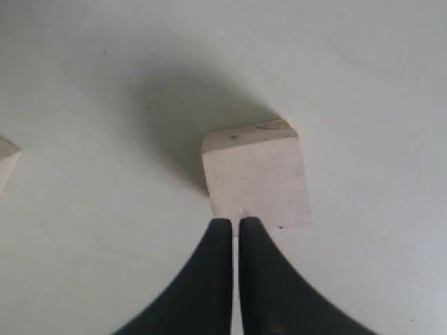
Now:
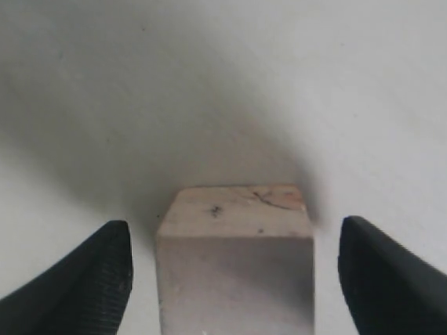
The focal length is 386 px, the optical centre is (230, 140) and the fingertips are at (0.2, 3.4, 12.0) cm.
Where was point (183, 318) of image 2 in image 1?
[226, 200]
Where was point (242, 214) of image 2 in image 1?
[252, 135]
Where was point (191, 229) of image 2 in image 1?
[221, 146]
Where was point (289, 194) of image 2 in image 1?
[279, 123]
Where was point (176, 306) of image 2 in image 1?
[220, 192]
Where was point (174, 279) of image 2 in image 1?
[217, 176]
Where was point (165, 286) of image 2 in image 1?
[211, 182]
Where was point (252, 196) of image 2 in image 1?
[255, 128]
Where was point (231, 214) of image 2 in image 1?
[245, 136]
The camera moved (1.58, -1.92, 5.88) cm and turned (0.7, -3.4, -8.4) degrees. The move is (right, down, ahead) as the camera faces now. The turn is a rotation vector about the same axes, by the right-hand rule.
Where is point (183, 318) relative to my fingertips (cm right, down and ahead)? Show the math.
Match in image 1: (226, 200)
Lens distortion: small
Corrected for the turn = (226, 200) rotated by (-0.7, 3.4, 8.4) degrees = (240, 205)
Disparity in y = 205 - 318 = -113 px
Pixels from centre = 205 - 140 = 65 px
Depth = (focal length · move down - pixels from centre · move ahead) / disparity = (386 · (-1.92) - 65 · 5.88) / (-113) = (-741.12 - 382.2) / (-113) = -1123.32 / (-113) = 9.9 cm
Right of the camera = (x - centre x) · depth / focal length = (183 - 230) · 9.9 / 386 = -1.2 cm
Down from the camera = (y - centre y) · depth / focal length = (318 - 140) · 9.9 / 386 = 4.6 cm
Offset = (right, down, depth) - fingertips = (-1.2, 4.6, 9.9) - (0.2, 3.4, 12.0) = (-1.4, 1.2, -2.1) cm
Would closing now pinch that exact spot? yes
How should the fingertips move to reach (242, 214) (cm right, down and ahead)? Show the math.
Match in image 1: (252, 135)
Lens distortion: small
Corrected for the turn = (252, 135) rotated by (-0.7, 3.4, 8.4) degrees = (275, 145)
Disparity in y = 145 - 214 = -69 px
Pixels from centre = 145 - 140 = 5 px
Depth = (focal length · move down - pixels from centre · move ahead) / disparity = (386 · (-1.92) - 5 · 5.88) / (-69) = (-741.12 - 29.4) / (-69) = -770.52 / (-69) = 11.2 cm
Right of the camera = (x - centre x) · depth / focal length = (242 - 230) · 11.2 / 386 = 0.3 cm
Down from the camera = (y - centre y) · depth / focal length = (214 - 140) · 11.2 / 386 = 2.1 cm
Offset = (right, down, depth) - fingertips = (0.3, 2.1, 11.2) - (0.2, 3.4, 12.0) = (0.1, -1.3, -0.8) cm
Would closing now pinch that exact spot? maybe
